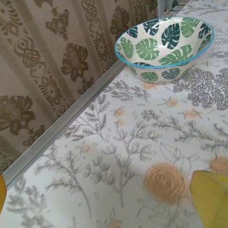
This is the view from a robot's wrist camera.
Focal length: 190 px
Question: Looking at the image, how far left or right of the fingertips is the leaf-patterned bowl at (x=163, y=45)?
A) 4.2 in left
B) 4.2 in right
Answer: B

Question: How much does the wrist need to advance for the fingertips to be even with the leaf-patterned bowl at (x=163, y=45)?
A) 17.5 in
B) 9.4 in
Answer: B

